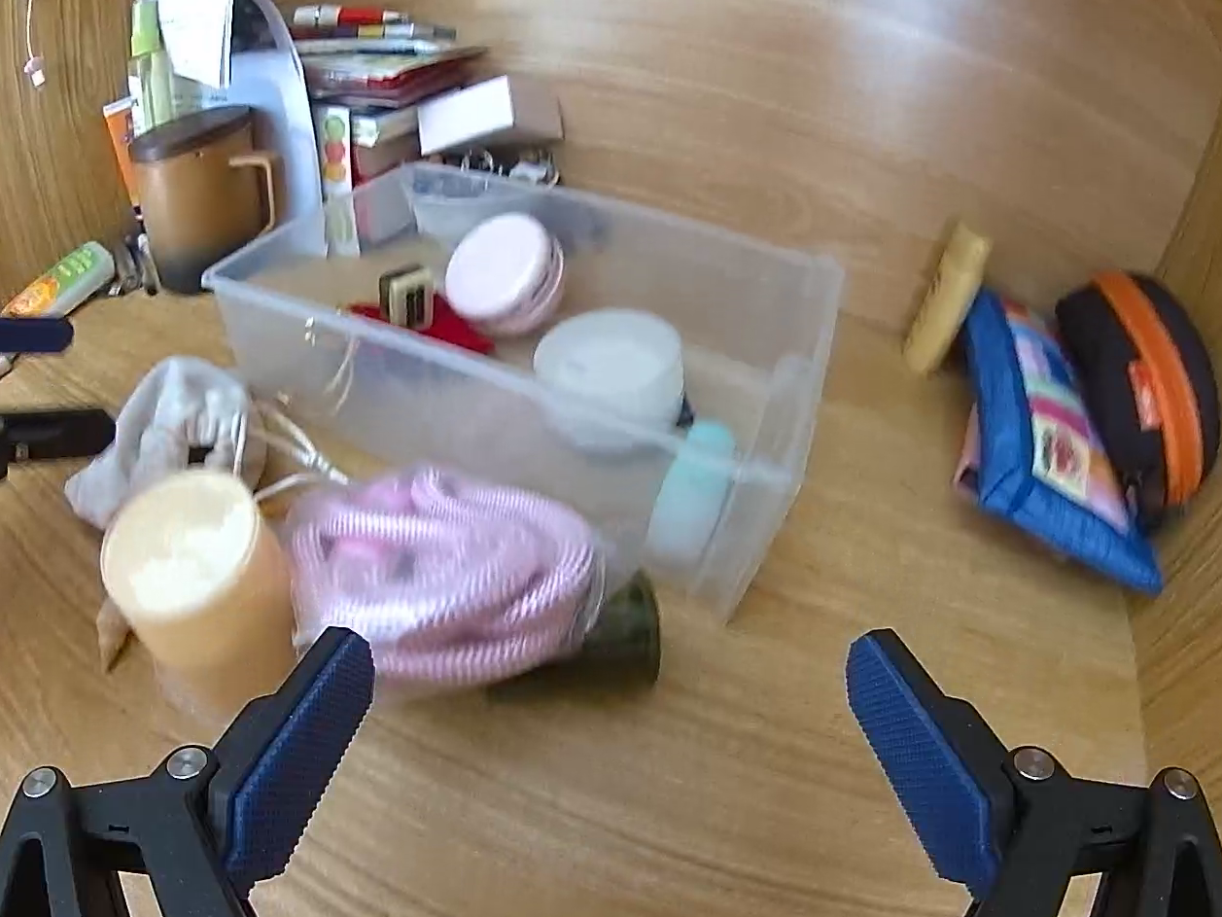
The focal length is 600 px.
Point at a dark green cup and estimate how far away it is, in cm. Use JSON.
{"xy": [617, 638], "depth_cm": 17.0}
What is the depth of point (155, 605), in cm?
12.0
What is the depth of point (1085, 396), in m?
0.24
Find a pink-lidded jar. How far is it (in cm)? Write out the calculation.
Location: (505, 268)
Opposite edges: (464, 320), (551, 233)
Apparent span = sqrt((551 - 464)**2 + (320 - 233)**2) = 123 px
Actual span ~ 6.1 cm
Distance = focal length * actual span / apparent span = 600 * 6.1 / 123 = 29.8 cm
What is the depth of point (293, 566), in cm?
16.2
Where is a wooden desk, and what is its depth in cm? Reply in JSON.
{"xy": [714, 847], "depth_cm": 15.8}
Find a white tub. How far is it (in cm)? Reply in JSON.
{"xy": [617, 370], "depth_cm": 24.5}
